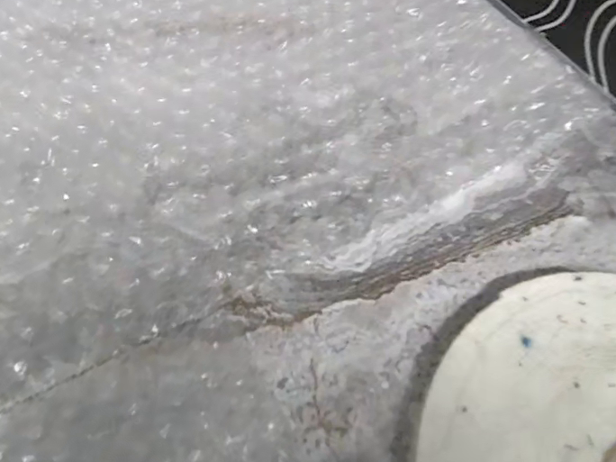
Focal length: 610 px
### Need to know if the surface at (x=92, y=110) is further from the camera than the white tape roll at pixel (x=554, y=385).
yes

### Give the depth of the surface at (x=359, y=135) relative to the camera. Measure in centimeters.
roughly 22.9 cm

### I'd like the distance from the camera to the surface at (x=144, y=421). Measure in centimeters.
roughly 16.4 cm

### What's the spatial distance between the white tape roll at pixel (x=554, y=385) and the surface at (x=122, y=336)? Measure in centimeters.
roughly 11.9 cm

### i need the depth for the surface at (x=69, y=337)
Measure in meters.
roughly 0.174 m

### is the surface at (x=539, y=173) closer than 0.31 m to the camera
yes

